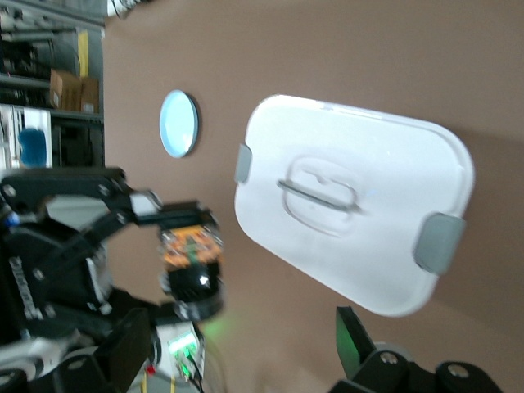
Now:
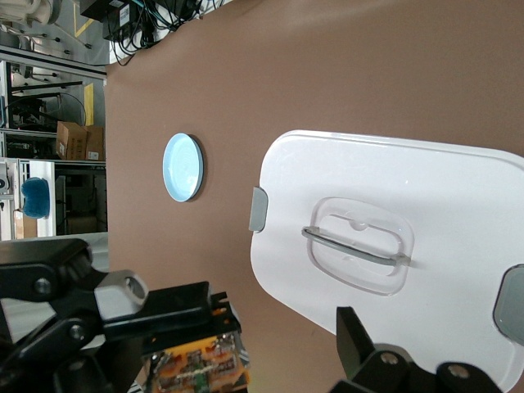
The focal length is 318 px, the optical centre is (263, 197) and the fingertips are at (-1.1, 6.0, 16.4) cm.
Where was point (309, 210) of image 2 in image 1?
[285, 165]
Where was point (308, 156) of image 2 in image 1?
[287, 119]
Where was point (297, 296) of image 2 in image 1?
[273, 240]
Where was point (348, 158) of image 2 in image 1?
[320, 123]
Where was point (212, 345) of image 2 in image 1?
[200, 232]
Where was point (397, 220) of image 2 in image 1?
[353, 177]
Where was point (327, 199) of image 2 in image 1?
[301, 157]
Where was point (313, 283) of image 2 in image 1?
[285, 228]
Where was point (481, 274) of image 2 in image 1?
[409, 220]
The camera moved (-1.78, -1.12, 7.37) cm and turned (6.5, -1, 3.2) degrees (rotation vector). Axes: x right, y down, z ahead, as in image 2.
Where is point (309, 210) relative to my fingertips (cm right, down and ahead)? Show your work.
In image 1: (285, 165)
Lens distortion: small, but there's too little parallax to triangulate reliably
Depth ~ 39.6 cm
Right of the camera = (x - centre x) * depth / focal length = (309 - 263) * 39.6 / 318 = 5.7 cm
Down from the camera = (y - centre y) * depth / focal length = (210 - 197) * 39.6 / 318 = 1.6 cm
Offset = (right, down, depth) - fingertips = (5.7, 1.6, 39.6) - (-1.1, 6.0, 16.4) = (6.8, -4.4, 23.2) cm
Between the fingers? no
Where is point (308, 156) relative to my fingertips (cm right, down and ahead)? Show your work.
In image 1: (287, 119)
Lens distortion: small
Corrected for the turn = (287, 119) rotated by (-6.5, 1, -3.2) degrees = (289, 155)
Shift in x = 289 - 308 = -19 px
Pixels from centre = 289 - 263 = 26 px
Depth = (focal length * move right - pixels from centre * move ahead) / shift = (318 * (-1.78) - 26 * 7.37) / (-19) = (-566.04 - 191.62) / (-19) = -757.66 / (-19) = 39.9 cm
Right of the camera = (x - centre x) * depth / focal length = (308 - 263) * 39.9 / 318 = 5.6 cm
Down from the camera = (y - centre y) * depth / focal length = (156 - 197) * 39.9 / 318 = -5.1 cm
Offset = (right, down, depth) - fingertips = (5.6, -5.1, 39.9) - (-1.1, 6.0, 16.4) = (6.7, -11.1, 23.5) cm
Between the fingers? no
